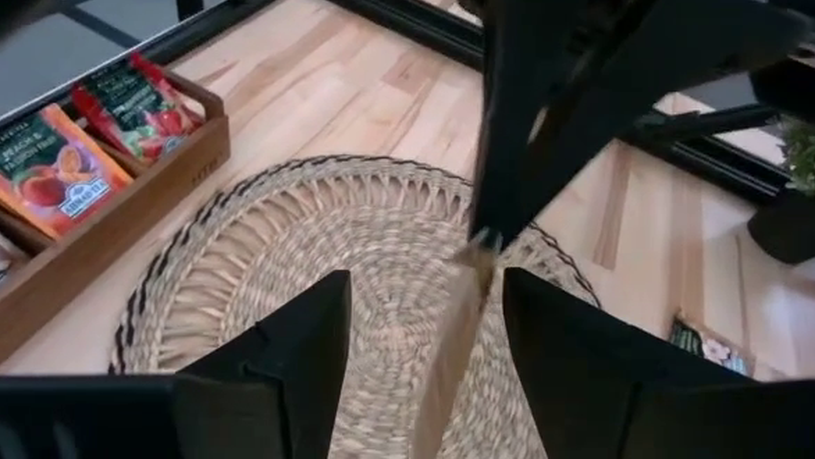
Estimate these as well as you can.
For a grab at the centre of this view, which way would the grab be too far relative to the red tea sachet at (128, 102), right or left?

right

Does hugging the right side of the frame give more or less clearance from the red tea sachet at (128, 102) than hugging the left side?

more

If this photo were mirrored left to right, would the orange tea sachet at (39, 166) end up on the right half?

yes

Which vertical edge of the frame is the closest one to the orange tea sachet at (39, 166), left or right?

left

